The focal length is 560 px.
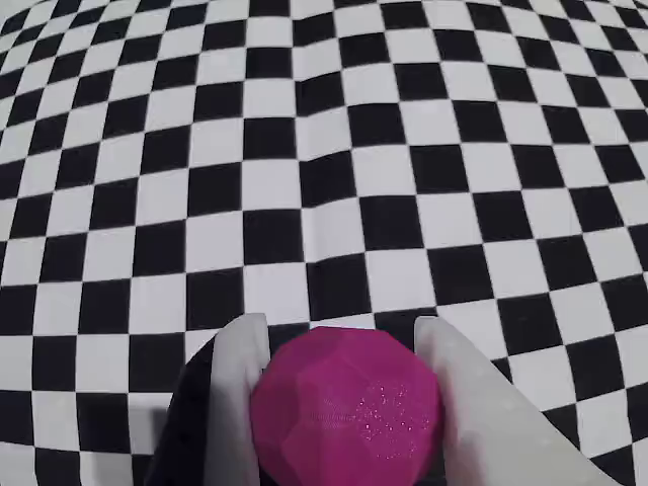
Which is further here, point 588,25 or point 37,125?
point 588,25

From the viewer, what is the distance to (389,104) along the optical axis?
20.7cm

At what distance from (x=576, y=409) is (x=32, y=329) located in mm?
188

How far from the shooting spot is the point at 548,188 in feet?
0.649

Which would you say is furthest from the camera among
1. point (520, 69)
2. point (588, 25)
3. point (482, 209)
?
point (588, 25)

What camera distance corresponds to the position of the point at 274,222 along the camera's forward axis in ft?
0.609

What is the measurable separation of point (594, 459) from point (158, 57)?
23.6 cm

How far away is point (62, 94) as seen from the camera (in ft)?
0.697

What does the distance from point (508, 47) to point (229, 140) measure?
0.129 metres

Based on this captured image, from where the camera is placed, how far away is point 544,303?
17.6 cm

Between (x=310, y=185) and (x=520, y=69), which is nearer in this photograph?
(x=310, y=185)

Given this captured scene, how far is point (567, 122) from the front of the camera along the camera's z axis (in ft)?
0.702

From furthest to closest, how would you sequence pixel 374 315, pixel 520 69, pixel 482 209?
pixel 520 69 → pixel 482 209 → pixel 374 315

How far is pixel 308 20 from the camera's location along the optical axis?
23.4cm

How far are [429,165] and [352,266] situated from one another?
0.158ft

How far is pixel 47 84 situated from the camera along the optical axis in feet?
0.709

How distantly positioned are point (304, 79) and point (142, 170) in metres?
0.075

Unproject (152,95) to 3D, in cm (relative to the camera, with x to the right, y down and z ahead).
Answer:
(-8.8, -6.0, 21.0)

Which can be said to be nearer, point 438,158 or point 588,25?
point 438,158

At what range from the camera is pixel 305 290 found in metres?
0.176

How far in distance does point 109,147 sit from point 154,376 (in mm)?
96

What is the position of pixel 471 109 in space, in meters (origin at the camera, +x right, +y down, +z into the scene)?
(0.042, -0.051, 0.210)

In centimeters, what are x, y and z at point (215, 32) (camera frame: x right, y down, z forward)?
(-6.7, -9.4, 22.8)
